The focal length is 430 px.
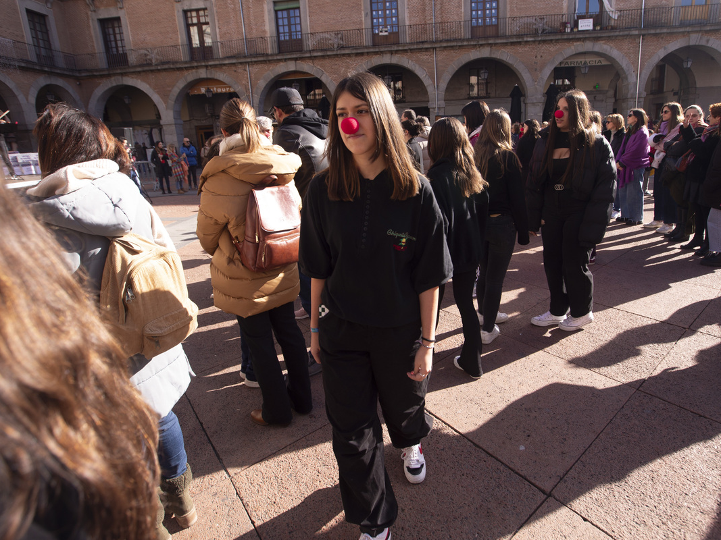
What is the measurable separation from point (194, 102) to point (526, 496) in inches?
1149

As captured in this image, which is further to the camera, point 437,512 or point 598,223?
point 598,223

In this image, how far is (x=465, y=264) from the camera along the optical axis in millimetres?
2881

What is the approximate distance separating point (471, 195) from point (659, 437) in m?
1.89

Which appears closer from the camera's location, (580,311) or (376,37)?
(580,311)

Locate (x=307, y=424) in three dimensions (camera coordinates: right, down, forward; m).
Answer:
(-0.37, 1.07, 2.99)

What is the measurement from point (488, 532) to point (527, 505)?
278 millimetres

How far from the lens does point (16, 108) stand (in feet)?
70.7

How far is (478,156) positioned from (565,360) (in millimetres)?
1834

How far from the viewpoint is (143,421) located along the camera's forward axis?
34.5 inches

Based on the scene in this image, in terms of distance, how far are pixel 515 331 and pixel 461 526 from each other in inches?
92.7

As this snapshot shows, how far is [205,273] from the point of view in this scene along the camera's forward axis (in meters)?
6.37

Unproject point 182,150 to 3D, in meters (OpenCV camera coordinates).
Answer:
(-7.82, -5.25, 18.96)

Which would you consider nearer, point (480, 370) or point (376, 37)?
point (480, 370)

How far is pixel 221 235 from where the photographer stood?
106 inches

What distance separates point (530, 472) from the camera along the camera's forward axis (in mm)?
2427

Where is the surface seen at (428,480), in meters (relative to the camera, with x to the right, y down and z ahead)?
(0.38, 1.18, 2.42)

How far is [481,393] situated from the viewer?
319cm

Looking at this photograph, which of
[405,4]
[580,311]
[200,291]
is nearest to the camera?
[580,311]

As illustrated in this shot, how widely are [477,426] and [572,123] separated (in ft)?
8.42

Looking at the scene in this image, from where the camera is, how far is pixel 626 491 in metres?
2.26

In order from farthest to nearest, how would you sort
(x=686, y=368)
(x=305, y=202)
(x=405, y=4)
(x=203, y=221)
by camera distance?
(x=405, y=4) → (x=686, y=368) → (x=203, y=221) → (x=305, y=202)

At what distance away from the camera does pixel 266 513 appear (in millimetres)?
2286
